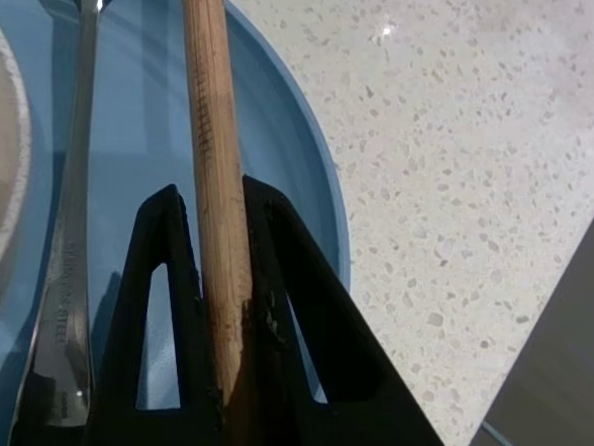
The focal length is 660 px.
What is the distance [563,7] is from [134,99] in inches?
7.38

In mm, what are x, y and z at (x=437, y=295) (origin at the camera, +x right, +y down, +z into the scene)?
(42, 23, 214)

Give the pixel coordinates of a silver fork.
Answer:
(85, 122)

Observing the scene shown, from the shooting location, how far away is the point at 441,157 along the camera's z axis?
0.238 m

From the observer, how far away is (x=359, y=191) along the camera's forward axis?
220mm

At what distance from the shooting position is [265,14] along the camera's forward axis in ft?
0.783

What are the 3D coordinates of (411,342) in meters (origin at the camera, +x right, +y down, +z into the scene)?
(0.033, 0.036, 0.204)

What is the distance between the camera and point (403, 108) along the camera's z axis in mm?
242

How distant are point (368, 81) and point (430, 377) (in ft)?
0.342

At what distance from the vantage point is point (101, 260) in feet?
0.584

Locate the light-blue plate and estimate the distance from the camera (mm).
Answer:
[295, 171], 196 mm

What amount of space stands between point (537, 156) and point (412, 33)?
6.3cm

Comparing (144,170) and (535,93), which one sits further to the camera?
(535,93)

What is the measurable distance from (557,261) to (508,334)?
35 millimetres

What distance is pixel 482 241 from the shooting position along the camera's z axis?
9.02 inches

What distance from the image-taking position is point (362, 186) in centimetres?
22.2

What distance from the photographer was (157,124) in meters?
0.200
